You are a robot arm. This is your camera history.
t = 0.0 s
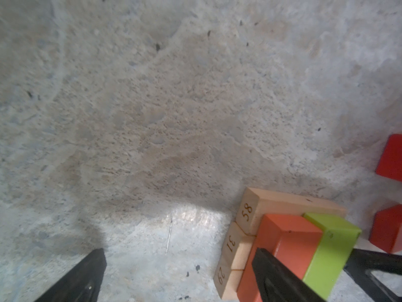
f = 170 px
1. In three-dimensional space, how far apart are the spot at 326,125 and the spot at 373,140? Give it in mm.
roughly 48 millimeters
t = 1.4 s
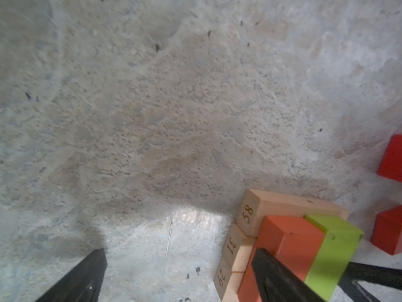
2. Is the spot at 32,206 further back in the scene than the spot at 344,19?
no
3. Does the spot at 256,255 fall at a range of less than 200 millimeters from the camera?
yes
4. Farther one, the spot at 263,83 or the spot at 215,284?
Farther: the spot at 215,284
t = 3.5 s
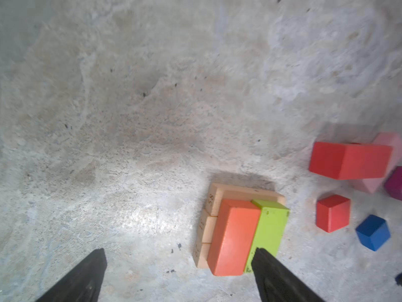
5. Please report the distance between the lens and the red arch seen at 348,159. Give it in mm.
About 168 millimeters.
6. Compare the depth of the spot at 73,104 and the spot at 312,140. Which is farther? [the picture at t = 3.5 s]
The spot at 312,140 is further.
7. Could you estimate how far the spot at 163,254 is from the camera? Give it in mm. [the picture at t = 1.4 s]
It's about 104 millimeters away.
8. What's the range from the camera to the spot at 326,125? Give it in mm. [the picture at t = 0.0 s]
Approximately 122 millimeters.
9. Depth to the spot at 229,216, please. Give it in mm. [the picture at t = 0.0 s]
114 millimeters.
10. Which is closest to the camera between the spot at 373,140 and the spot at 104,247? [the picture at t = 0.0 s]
That's the spot at 104,247.
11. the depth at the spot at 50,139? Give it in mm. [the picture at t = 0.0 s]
Close to 70 millimeters.
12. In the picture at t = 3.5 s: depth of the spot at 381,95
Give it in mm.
212 millimeters.
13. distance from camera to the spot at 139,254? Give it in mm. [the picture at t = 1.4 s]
Close to 98 millimeters.
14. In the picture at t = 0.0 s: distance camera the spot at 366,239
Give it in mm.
It's about 172 millimeters away.
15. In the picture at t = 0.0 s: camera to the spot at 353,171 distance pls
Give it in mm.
It's about 142 millimeters away.
